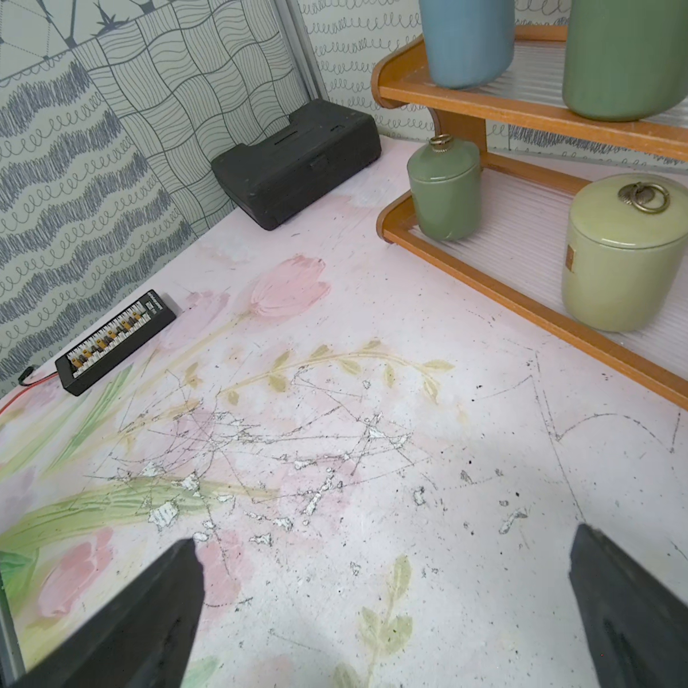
**Question:** I want to know how far the green canister at <444, 165> is from the camera.
[1] 15.0 inches
[2] 7.5 inches
**Answer:** [1] 15.0 inches

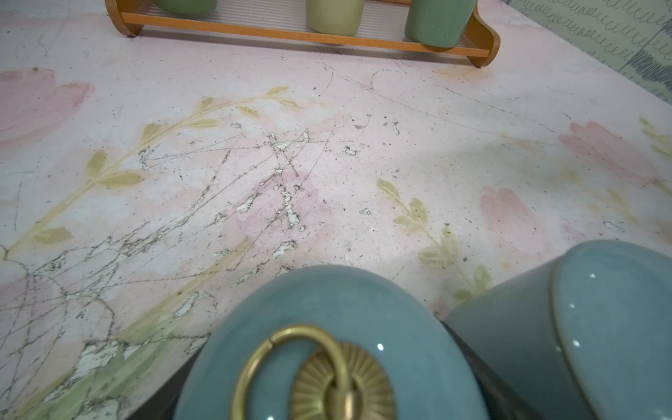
**Question:** I want to know how far the pale blue glossy ceramic canister at <442, 387> is from the camera.
[1] 2.4 inches
[2] 1.1 inches
[3] 1.6 inches
**Answer:** [1] 2.4 inches

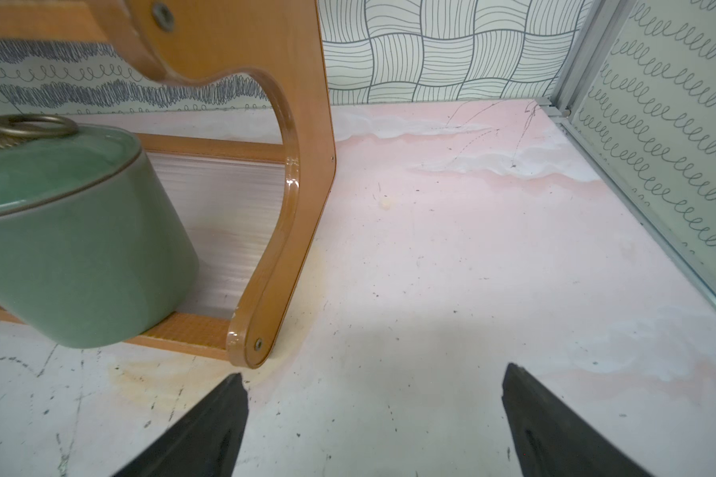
**Question:** I want to know how far the green canister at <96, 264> is from the camera.
[1] 8.5 inches
[2] 2.5 inches
[3] 4.6 inches
[4] 1.4 inches
**Answer:** [3] 4.6 inches

